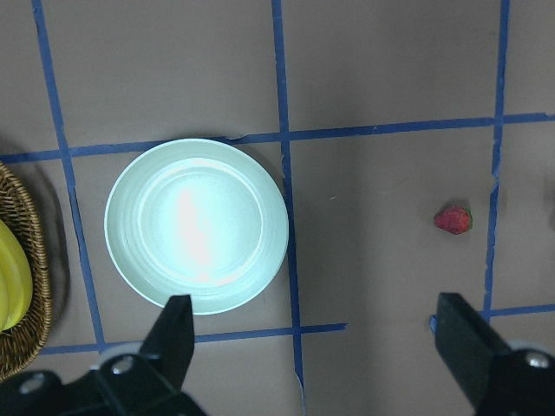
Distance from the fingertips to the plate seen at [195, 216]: 0.316m.
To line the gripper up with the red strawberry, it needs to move 0.169m right.
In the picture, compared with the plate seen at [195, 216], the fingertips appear lower.
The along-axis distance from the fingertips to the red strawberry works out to 0.291m.
